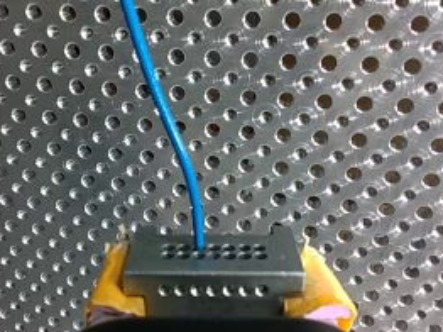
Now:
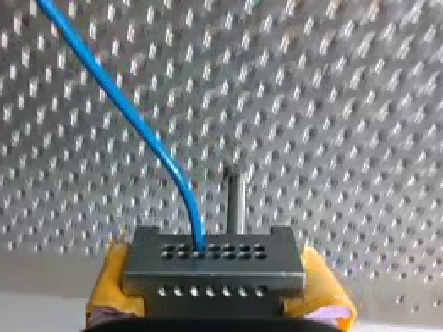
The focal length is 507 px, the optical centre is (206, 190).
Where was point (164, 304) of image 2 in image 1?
moved
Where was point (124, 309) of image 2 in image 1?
moved
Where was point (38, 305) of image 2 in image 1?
out of view
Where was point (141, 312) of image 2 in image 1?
moved
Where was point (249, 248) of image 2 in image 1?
on the gripper
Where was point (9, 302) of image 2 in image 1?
out of view
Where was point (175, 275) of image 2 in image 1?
moved
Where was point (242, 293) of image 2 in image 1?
moved
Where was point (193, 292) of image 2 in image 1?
moved
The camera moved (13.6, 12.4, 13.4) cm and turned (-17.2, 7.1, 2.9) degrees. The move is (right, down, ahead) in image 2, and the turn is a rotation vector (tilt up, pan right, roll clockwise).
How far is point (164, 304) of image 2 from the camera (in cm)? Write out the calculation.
Match in image 1: it moved, so can't triangulate
Depth ≈ 11.8 cm
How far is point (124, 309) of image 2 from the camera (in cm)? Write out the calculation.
Match in image 1: it moved, so can't triangulate
Depth ≈ 11.4 cm
